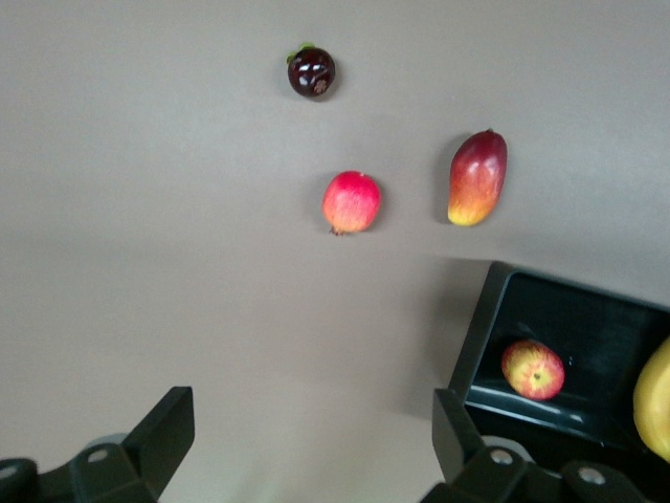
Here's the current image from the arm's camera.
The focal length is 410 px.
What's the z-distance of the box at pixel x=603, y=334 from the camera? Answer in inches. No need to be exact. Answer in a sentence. The box at pixel x=603, y=334 is at a depth of 22 inches.
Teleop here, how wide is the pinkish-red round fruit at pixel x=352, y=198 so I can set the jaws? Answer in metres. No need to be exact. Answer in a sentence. To grasp the pinkish-red round fruit at pixel x=352, y=198, the gripper must open about 0.07 metres.
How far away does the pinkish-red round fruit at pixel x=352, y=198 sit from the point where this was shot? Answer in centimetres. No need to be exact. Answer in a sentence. The z-distance from the camera to the pinkish-red round fruit at pixel x=352, y=198 is 50 centimetres.
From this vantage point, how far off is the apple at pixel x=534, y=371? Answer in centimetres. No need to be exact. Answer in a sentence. The distance from the camera to the apple at pixel x=534, y=371 is 52 centimetres.
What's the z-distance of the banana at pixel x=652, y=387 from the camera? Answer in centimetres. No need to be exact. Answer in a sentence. Seen from the camera, the banana at pixel x=652, y=387 lies at a depth of 54 centimetres.
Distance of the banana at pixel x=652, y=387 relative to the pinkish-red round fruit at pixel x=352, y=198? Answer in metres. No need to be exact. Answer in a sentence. The banana at pixel x=652, y=387 lies at a distance from the pinkish-red round fruit at pixel x=352, y=198 of about 0.47 metres.
